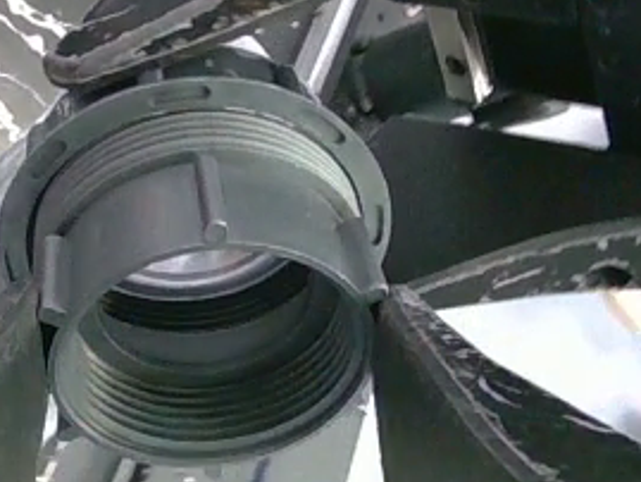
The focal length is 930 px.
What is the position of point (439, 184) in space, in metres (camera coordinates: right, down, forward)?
(0.025, -0.012, 0.201)

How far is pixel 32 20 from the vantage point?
39.6 centimetres

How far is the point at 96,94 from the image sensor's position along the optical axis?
15.0 cm

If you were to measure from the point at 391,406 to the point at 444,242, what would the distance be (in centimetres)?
6.1

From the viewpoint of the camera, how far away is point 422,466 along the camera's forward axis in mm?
115

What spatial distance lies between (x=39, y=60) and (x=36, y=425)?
0.961 feet

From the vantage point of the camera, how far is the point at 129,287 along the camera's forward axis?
16.3 centimetres

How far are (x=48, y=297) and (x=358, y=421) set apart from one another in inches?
15.44

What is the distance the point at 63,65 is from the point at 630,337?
731mm

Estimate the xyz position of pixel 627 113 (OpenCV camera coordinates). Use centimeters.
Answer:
(5.9, -2.5, 18.6)

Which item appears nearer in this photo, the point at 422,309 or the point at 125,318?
the point at 422,309

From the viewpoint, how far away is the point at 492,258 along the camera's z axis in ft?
0.596

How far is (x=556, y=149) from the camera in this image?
19.8cm

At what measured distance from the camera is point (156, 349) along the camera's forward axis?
0.162m

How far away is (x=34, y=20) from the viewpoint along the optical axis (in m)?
0.397

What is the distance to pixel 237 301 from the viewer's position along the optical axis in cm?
16.6

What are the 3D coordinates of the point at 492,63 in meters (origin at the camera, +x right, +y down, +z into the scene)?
(0.039, -0.041, 0.219)

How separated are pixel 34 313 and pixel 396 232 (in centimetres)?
8.5
